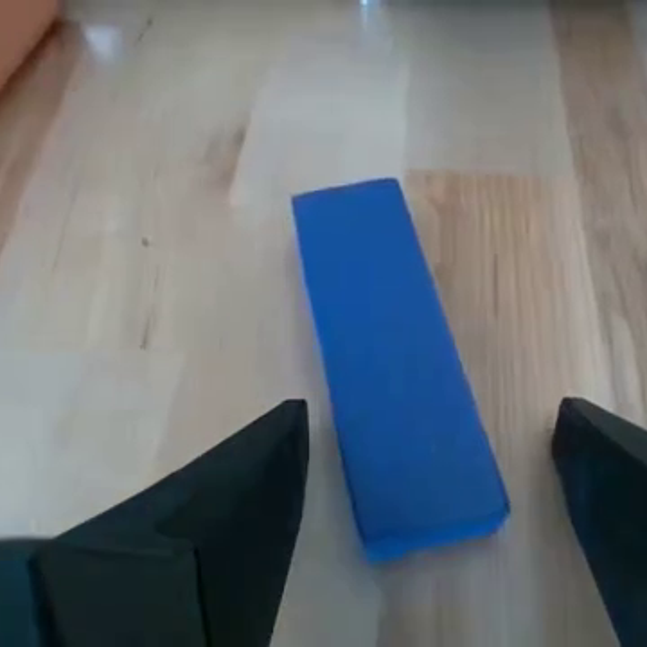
### Compute the depth of the dark blue oblong block located at 423,478 in camera coordinates. I need it in cm. Round it.
10 cm.

### Is the dark blue oblong block located at 423,478's width bigger than 1 cm?
Yes.

